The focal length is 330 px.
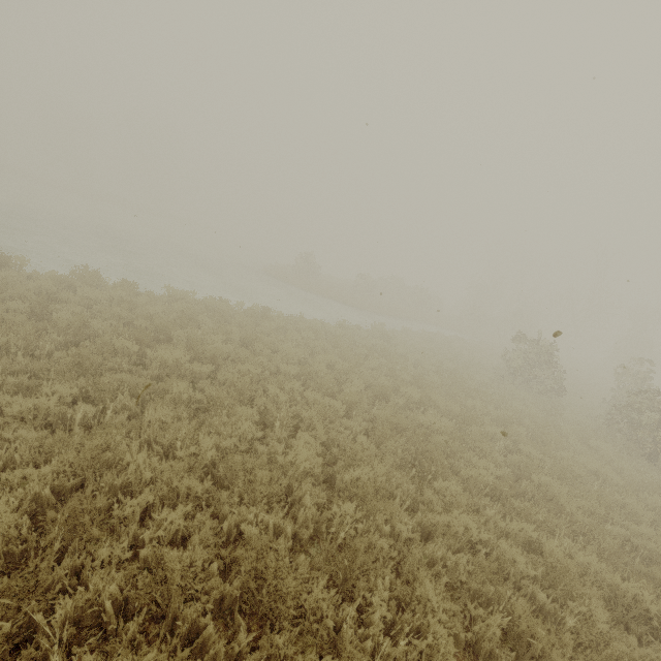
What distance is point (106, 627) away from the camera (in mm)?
2988

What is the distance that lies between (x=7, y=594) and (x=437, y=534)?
488cm

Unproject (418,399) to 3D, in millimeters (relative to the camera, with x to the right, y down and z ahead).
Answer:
(2653, 2064, 9930)

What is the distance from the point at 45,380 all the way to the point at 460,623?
7.16 m

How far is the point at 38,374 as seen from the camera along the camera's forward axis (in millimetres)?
5871

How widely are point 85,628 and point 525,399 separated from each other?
595 inches

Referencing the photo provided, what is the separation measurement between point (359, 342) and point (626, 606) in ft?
35.3

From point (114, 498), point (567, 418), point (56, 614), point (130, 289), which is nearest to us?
point (56, 614)

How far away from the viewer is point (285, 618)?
3391mm

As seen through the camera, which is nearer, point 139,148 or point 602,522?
point 602,522

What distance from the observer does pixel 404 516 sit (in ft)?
16.8

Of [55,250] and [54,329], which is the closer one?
[54,329]

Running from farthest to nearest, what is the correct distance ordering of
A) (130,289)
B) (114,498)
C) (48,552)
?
(130,289)
(114,498)
(48,552)

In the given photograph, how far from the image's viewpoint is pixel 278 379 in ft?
25.9

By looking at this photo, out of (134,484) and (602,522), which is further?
(602,522)

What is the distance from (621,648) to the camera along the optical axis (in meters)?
3.89

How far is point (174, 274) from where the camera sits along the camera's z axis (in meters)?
18.6

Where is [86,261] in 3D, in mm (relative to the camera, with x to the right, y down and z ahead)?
(-11317, -3182, 15312)

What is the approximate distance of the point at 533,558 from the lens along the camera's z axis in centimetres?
536

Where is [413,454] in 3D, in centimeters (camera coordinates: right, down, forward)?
(179, 268, 711)

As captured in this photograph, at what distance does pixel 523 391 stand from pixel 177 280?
58.9 feet
